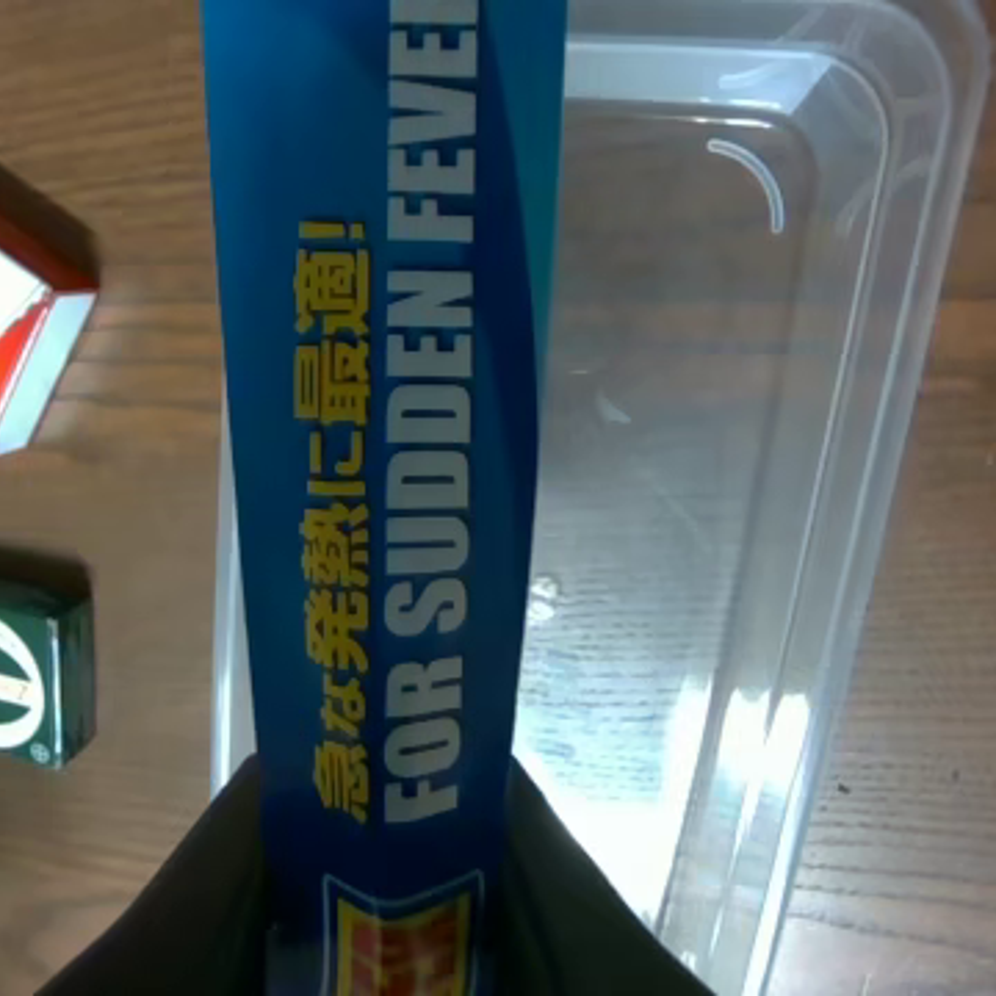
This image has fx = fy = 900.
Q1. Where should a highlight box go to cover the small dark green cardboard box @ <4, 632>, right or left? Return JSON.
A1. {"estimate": "left"}

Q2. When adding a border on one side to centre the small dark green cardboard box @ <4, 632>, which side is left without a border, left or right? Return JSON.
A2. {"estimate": "right"}

